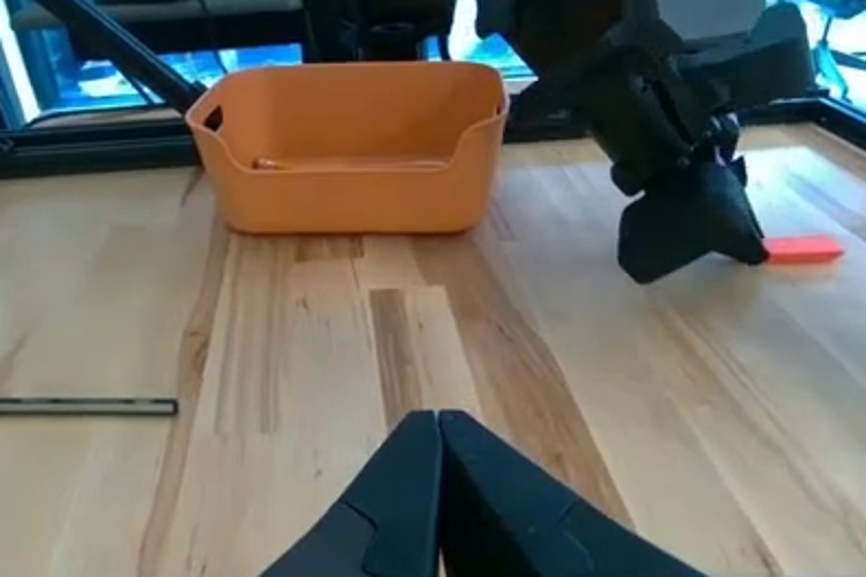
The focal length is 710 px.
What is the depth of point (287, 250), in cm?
46.3
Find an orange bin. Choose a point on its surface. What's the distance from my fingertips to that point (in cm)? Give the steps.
Where the fingertips would meet: pixel (443, 438), depth ~ 10.9 cm
Orange bin: pixel (346, 145), depth ~ 56.5 cm
Ahead = object depth - fingertip depth = 56.5 - 10.9 = 45.6 cm
Right of the fingertips ~ -3.3 cm
Down from the fingertips ~ -15.5 cm
Straight-line distance = sqrt(ahead**2 + right**2 + down**2) = sqrt(45.6**2 + (-3.3)**2 + (-15.5)**2) = 48.3 cm
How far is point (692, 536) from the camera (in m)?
0.26
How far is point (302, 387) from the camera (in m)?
0.34
